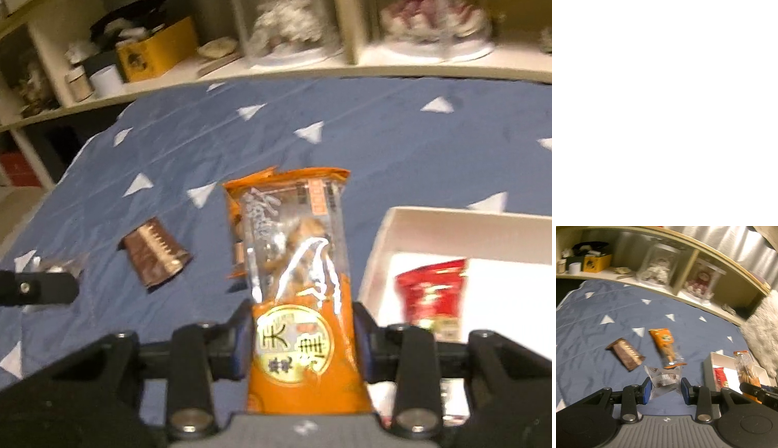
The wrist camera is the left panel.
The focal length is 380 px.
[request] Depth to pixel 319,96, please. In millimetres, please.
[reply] Estimated at 514 millimetres.
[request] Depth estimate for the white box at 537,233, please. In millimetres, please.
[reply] It's roughly 253 millimetres from the lens.
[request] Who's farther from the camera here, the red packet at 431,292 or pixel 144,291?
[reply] Pixel 144,291.
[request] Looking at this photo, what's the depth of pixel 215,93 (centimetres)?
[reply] Estimated at 59.5 centimetres.
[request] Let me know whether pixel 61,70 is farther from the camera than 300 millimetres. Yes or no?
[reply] Yes.
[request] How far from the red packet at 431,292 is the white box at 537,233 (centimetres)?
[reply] Approximately 10.5 centimetres.
